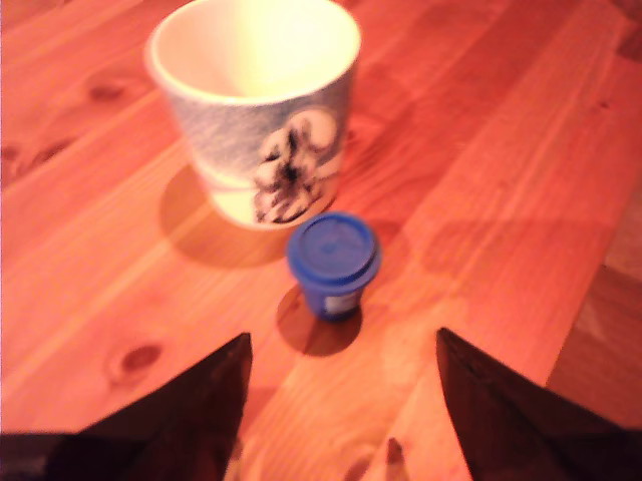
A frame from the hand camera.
The capsule has a width of 3.5 cm.
A straight line from the capsule seen at column 335, row 263 to the mug seen at column 255, row 111 would be 6.2 cm long.
